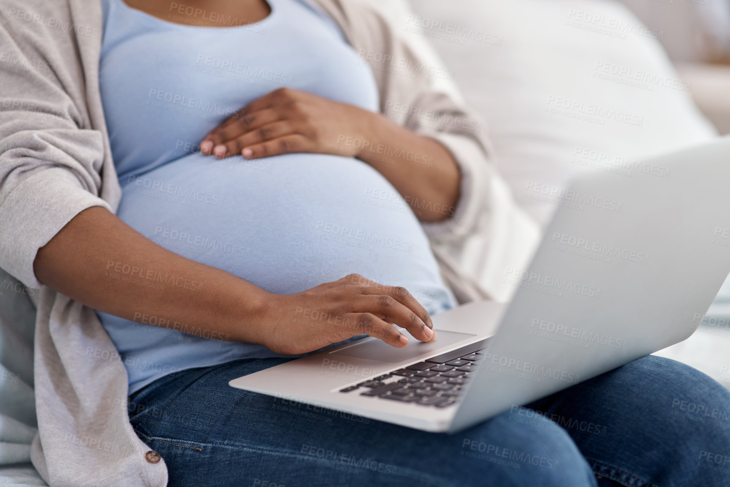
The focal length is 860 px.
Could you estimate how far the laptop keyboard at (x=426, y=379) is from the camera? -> Close to 880 millimetres.
